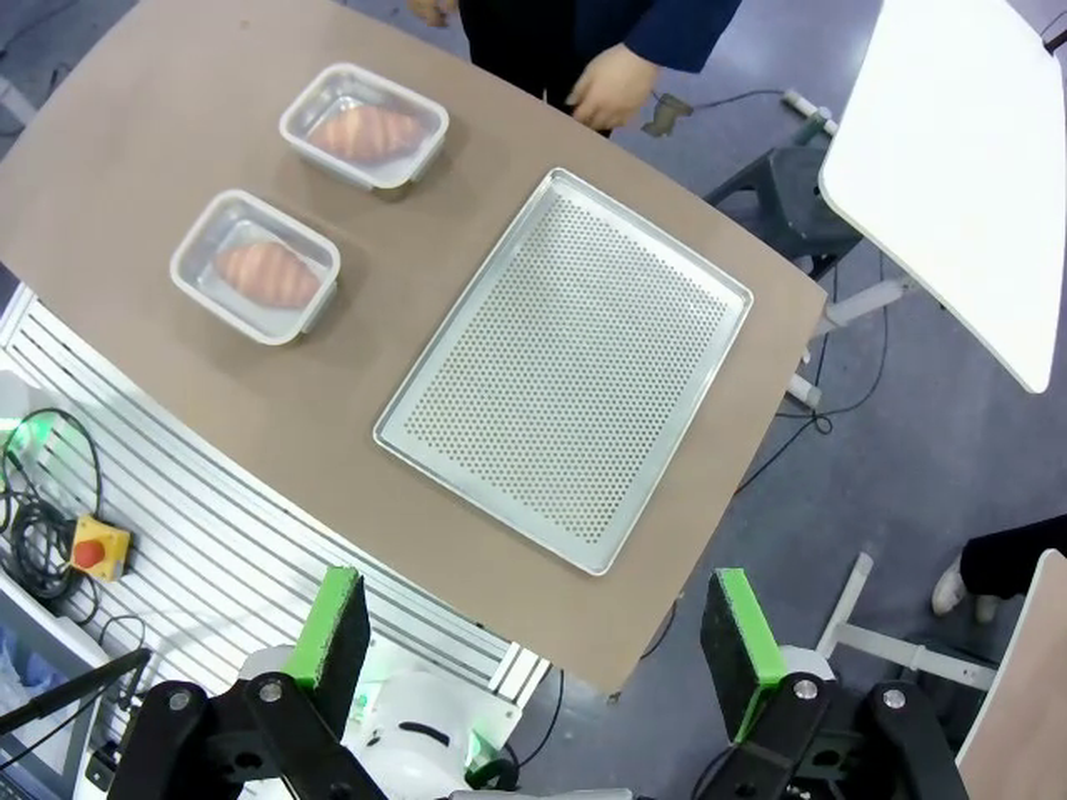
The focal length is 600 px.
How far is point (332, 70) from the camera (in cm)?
64.8
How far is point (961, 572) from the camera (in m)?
1.632
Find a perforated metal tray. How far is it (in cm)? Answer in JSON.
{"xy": [567, 367], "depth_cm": 69.8}
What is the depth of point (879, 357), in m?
1.769
